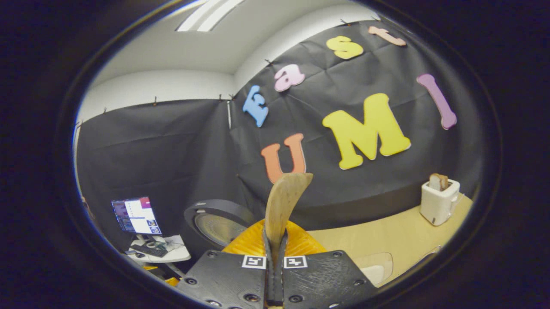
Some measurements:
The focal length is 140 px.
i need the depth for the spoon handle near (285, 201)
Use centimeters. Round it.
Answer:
Somewhere near 10 cm.
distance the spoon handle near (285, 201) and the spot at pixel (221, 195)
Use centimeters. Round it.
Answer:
Around 100 cm.
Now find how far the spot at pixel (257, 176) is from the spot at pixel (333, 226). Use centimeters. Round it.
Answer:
I'd say 64 cm.
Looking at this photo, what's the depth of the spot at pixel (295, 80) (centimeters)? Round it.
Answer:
I'd estimate 70 cm.
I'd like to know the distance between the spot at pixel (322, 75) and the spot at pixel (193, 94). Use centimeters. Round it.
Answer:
Close to 168 cm.
